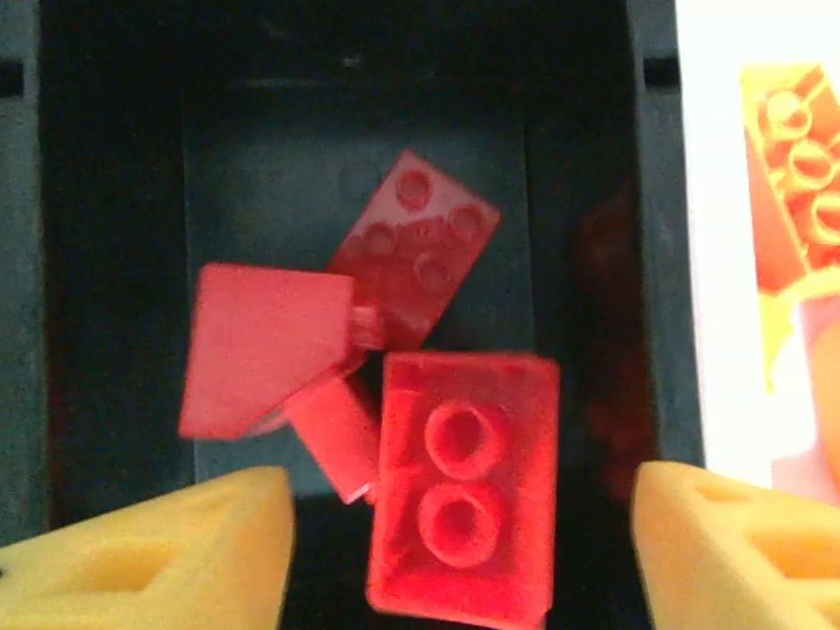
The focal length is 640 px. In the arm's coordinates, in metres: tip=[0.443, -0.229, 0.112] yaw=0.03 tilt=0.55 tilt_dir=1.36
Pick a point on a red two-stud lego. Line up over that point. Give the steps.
Red two-stud lego: pixel (466, 485)
Spot straight below the gripper: (444, 458)
Error right in the picture ~ 0.005 m
Error up in the picture ~ -0.005 m
Picture right, in the arm's axes = (cos(yaw), sin(yaw)) = (cos(0.03), sin(0.03)) = (1.000, 0.030)
Picture up, in the arm's axes = (-sin(yaw), cos(yaw)) = (-0.030, 1.000)
Move = error right * picture right + error up * picture up = 0.005 * (1.000, 0.030) + (-0.005) * (-0.030, 1.000) = (0.005, -0.005) m
Goal = tip + move = (0.443, -0.229) + (0.005, -0.005) = (0.448, -0.234) m
Distance to move = sqrt(0.005**2 + (-0.005)**2) = 0.007 m
Lined up already (within 0.02 m)? 0.007 < 0.02, so yes
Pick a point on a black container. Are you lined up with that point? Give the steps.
Black container: pixel (10, 277)
Spot straight below the gripper: (444, 458)
Error right in the picture ~ -0.070 m
Error up in the picture ~ 0.034 m
Picture right, in the arm's axes = (cos(yaw), sin(yaw)) = (cos(0.03), sin(0.03)) = (1.000, 0.030)
Picture up, in the arm's axes = (-sin(yaw), cos(yaw)) = (-0.030, 1.000)
Move = error right * picture right + error up * picture up = -0.070 * (1.000, 0.030) + 0.034 * (-0.030, 1.000) = (-0.071, 0.032) m
Goal = tip + move = (0.443, -0.229) + (-0.071, 0.032) = (0.372, -0.197) m
Distance to move = sqrt((-0.071)**2 + 0.032**2) = 0.078 m
Lined up (within 0.02 m)? 0.078 >= 0.02, so no
